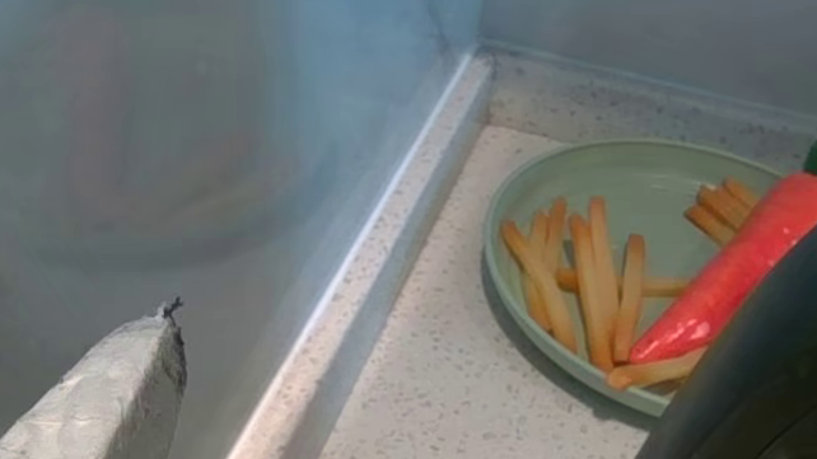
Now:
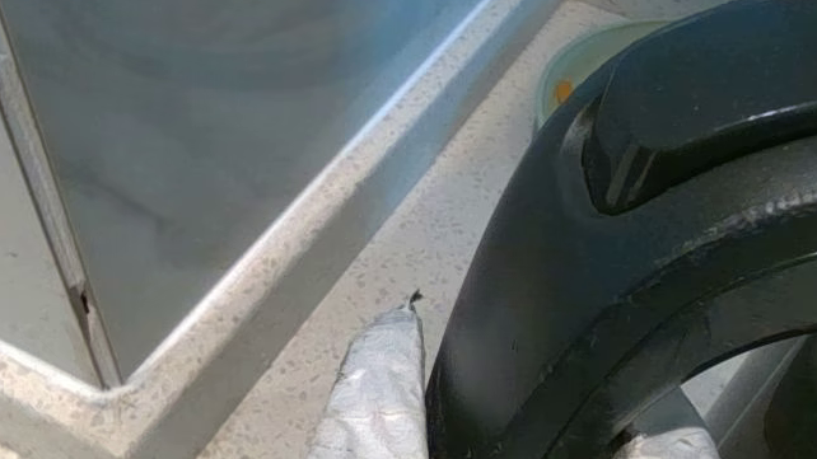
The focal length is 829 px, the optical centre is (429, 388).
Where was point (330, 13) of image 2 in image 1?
[275, 213]
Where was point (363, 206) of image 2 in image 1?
[324, 399]
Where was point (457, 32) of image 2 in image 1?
[392, 186]
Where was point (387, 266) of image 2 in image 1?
[356, 457]
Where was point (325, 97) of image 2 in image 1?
[275, 298]
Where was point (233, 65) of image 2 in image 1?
[182, 307]
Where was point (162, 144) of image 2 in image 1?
hidden
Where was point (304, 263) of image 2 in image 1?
out of view
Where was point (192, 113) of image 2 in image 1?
hidden
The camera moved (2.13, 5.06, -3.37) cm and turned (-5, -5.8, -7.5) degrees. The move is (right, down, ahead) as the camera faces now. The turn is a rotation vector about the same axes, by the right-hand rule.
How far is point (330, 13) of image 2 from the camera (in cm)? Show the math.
Match in image 1: (275, 213)
Lens distortion: small
Without the rotation = (275, 213) rotated by (5, 5.8, 7.5) degrees = (387, 125)
Disparity in y = 125 - 13 = 112 px
Pixels from centre = 125 - 388 = -263 px
Depth = (focal length × move down - pixels from centre × move ahead) / disparity = (829 × 5.06 - (-263) × (-3.37)) / 112 = (4194.74 - 886.31) / 112 = 3308.43 / 112 = 29.5 cm
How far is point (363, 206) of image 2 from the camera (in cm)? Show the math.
Match in image 1: (324, 399)
Lens distortion: small
Without the rotation = (324, 399) rotated by (5, 5.8, 7.5) degrees = (412, 319)
Disparity in y = 319 - 206 = 113 px
Pixels from centre = 319 - 388 = -69 px
Depth = (focal length × move down - pixels from centre × move ahead) / disparity = (829 × 5.06 - (-69) × (-3.37)) / 113 = (4194.74 - 232.53) / 113 = 3962.21 / 113 = 35.1 cm
